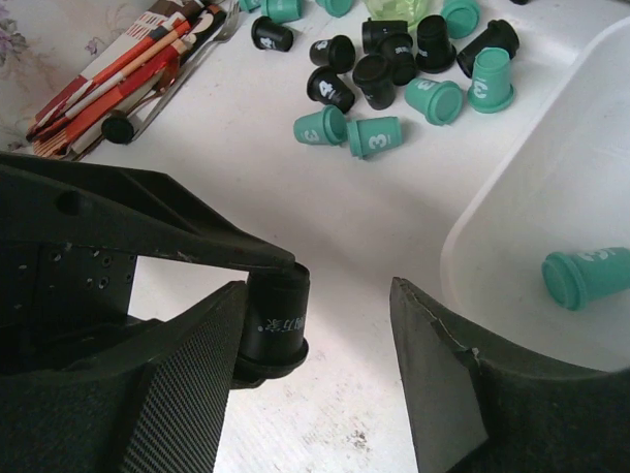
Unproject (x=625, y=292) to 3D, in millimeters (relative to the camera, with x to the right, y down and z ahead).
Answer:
(189, 34, 242)

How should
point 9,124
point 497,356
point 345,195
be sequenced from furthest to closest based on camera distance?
point 9,124 → point 345,195 → point 497,356

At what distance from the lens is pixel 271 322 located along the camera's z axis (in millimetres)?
161

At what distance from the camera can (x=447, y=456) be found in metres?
0.082

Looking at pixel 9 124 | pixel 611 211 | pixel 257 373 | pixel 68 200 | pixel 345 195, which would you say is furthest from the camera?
pixel 9 124

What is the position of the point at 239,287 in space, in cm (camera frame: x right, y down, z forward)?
(-2.7, 1.8, 14.3)

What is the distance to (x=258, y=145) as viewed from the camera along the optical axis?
1.378 feet

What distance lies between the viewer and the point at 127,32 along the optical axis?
62.5 centimetres

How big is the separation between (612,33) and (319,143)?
0.224 meters

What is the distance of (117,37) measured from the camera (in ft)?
2.118

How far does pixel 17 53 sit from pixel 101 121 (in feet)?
0.640

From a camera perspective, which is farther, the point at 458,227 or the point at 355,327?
the point at 355,327

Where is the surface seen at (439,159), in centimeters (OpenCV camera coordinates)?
(10.2, -6.3, 33.2)

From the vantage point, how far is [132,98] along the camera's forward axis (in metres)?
0.523

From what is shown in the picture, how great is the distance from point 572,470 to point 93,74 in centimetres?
71.4

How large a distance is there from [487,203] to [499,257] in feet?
0.184

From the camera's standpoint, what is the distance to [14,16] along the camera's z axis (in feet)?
1.810

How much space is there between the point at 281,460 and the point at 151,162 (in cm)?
35.5

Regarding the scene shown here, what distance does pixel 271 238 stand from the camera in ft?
1.188

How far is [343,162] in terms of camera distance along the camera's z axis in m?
0.368

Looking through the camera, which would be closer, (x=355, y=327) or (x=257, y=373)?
(x=257, y=373)

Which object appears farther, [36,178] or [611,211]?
[611,211]

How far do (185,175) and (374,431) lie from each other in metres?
0.320
